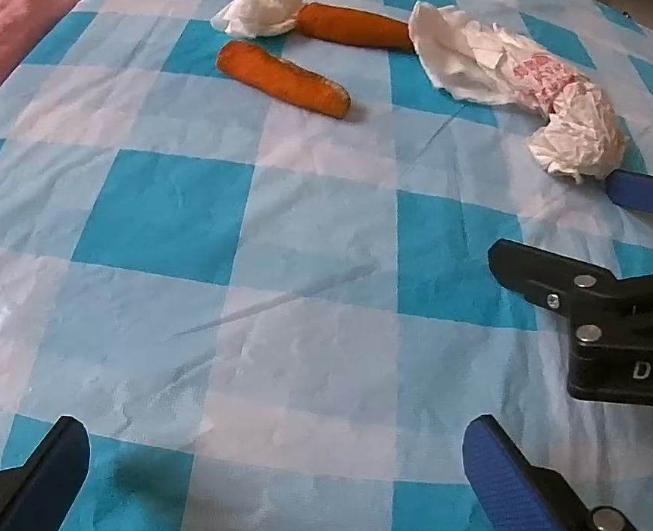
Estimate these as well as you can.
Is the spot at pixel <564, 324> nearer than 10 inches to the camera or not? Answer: yes
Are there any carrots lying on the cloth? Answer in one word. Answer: Yes
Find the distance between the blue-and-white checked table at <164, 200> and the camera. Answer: The picture puts the blue-and-white checked table at <164, 200> at a depth of 6.4 inches.
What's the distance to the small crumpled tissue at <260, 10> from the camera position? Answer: The small crumpled tissue at <260, 10> sits 8.7 inches from the camera.
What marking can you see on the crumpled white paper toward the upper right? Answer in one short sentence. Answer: It has a patch of pinkish-red marking on it.
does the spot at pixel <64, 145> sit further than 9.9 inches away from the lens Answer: no
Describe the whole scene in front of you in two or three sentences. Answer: A blue-and-white checked cloth covers the surface in front of me. Two orange carrots and some crumpled white tissue or paper lie toward the far side. Black gripper parts, some with blue pads, reach in from the right and the bottom corners.
